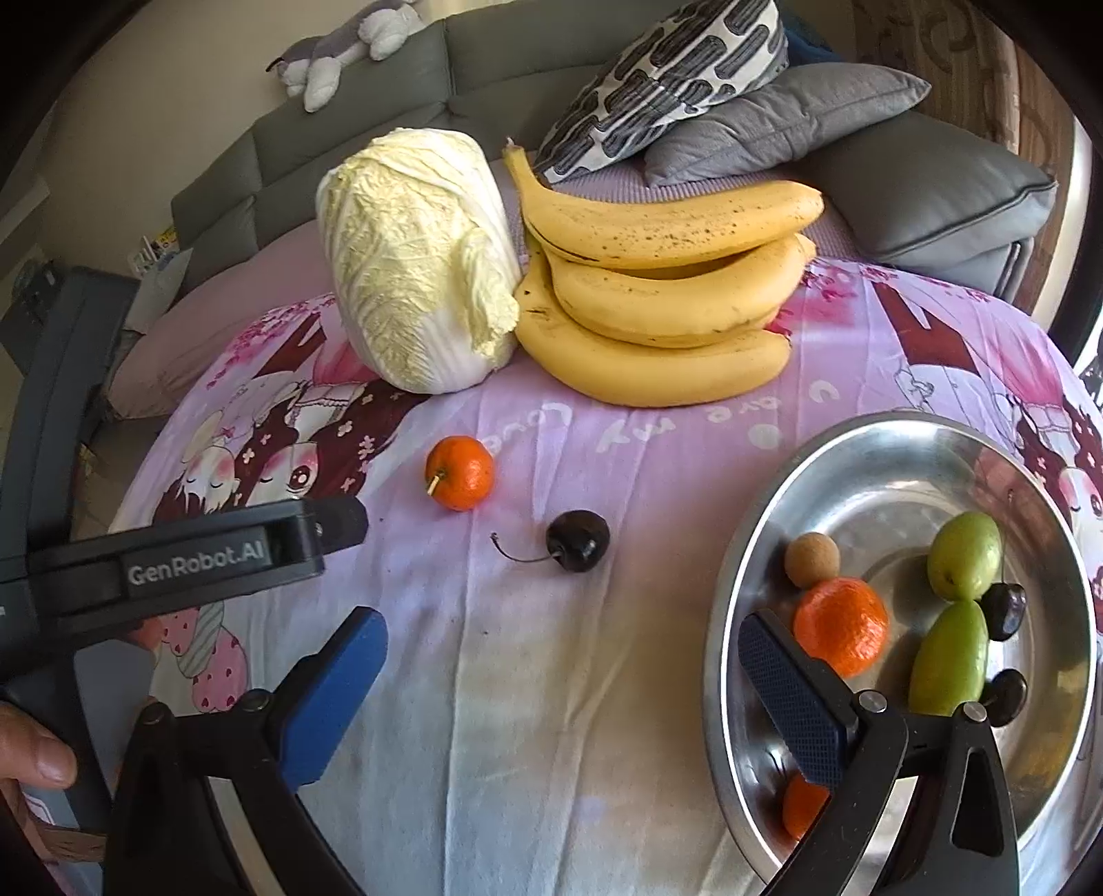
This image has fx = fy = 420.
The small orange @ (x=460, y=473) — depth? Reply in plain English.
Along the camera's viewing axis, the small orange @ (x=460, y=473) is 202 mm out.

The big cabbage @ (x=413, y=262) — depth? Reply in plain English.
Along the camera's viewing axis, the big cabbage @ (x=413, y=262) is 171 mm out.

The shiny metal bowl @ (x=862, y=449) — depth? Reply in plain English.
Along the camera's viewing axis, the shiny metal bowl @ (x=862, y=449) is 165 mm out.

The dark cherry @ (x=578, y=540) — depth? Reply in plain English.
Along the camera's viewing axis, the dark cherry @ (x=578, y=540) is 181 mm out.

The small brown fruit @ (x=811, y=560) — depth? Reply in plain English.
Along the camera's viewing axis, the small brown fruit @ (x=811, y=560) is 150 mm out.

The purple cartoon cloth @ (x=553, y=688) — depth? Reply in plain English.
Along the camera's viewing axis, the purple cartoon cloth @ (x=553, y=688) is 163 mm out.

